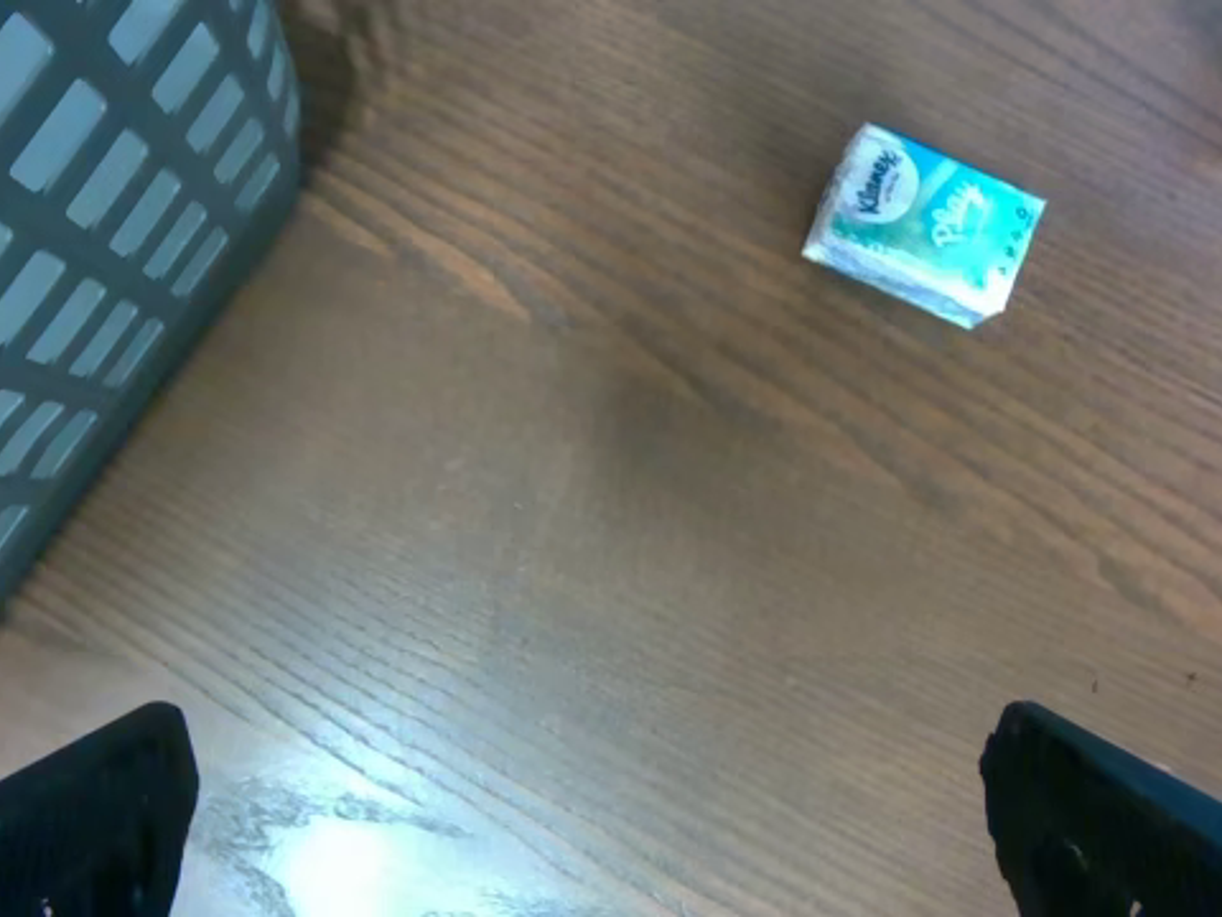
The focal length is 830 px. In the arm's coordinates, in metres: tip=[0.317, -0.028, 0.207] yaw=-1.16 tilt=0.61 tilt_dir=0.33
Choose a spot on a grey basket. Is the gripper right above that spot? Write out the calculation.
Grey basket: pixel (29, 154)
Where the gripper would land: (545, 640)
Offset right in the picture: about -0.116 m
Offset up in the picture: about 0.110 m
Picture right, in the arm's axes = (cos(yaw), sin(yaw)) = (cos(-1.16), sin(-1.16)) = (0.399, -0.917)
Picture up, in the arm's axes = (-sin(yaw), cos(yaw)) = (0.917, 0.399)
Move = offset right * picture right + offset up * picture up = -0.116 * (0.399, -0.917) + 0.110 * (0.917, 0.399) = (0.055, 0.150) m
Target = tip + move = (0.317, -0.028) + (0.055, 0.150) = (0.372, 0.122) m
Distance to move = sqrt(0.055^2 + 0.150^2) = 0.160 m
Lined up (within 0.02 m)? 0.160 >= 0.02, so no
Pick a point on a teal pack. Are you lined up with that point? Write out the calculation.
Teal pack: pixel (922, 227)
Where the gripper would land: (545, 640)
Offset right in the picture: about 0.137 m
Offset up in the picture: about 0.152 m
Picture right, in the arm's axes = (cos(yaw), sin(yaw)) = (cos(-1.16), sin(-1.16)) = (0.399, -0.917)
Picture up, in the arm's axes = (-sin(yaw), cos(yaw)) = (0.917, 0.399)
Move = offset right * picture right + offset up * picture up = 0.137 * (0.399, -0.917) + 0.152 * (0.917, 0.399) = (0.194, -0.065) m
Target = tip + move = (0.317, -0.028) + (0.194, -0.065) = (0.511, -0.093) m
Distance to move = sqrt(0.194^2 + (-0.065)^2) = 0.205 m
Lined up (within 0.02 m)? 0.205 >= 0.02, so no
